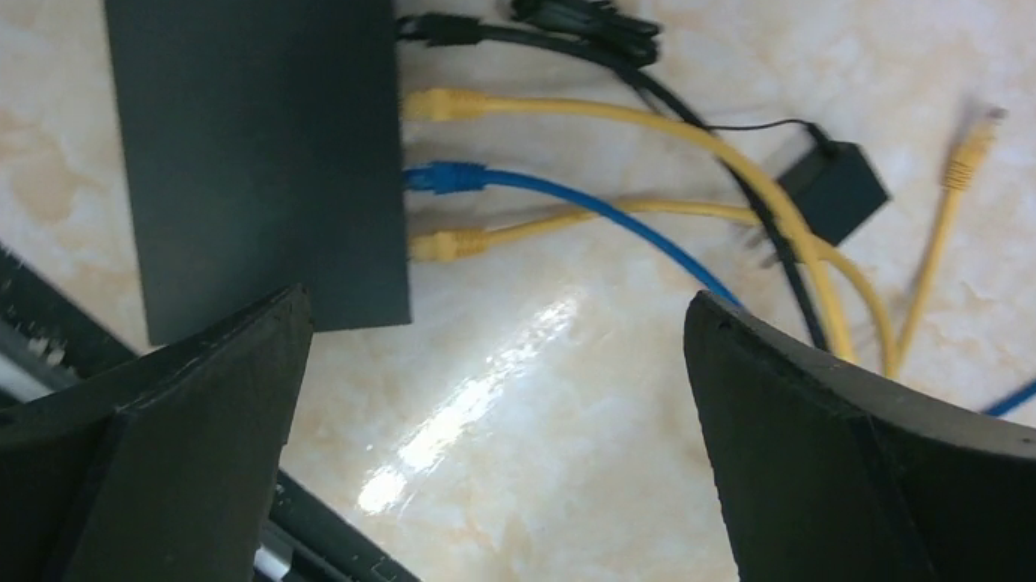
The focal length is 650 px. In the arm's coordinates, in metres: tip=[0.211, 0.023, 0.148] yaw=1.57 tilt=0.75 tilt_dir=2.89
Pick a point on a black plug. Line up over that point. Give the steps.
Black plug: at (836, 189)
Where the gripper would land: (421, 223)
Gap right in the picture ≈ 0.180 m
Gap up in the picture ≈ 0.014 m
Picture right, in the arm's axes = (cos(yaw), sin(yaw)) = (cos(1.57), sin(1.57)) = (0.001, 1.000)
Picture up, in the arm's axes = (-sin(yaw), cos(yaw)) = (-1.000, 0.001)
Move = gap right · picture right + gap up · picture up = 0.180 · (0.001, 1.000) + 0.014 · (-1.000, 0.001) = (-0.014, 0.180) m
New position = tip + move = (0.211, 0.023) + (-0.014, 0.180) = (0.197, 0.203) m
Length of the move = √((-0.014)² + 0.180²) = 0.181 m
Already lined up (within 0.02 m)? 0.181 ≥ 0.02, so no
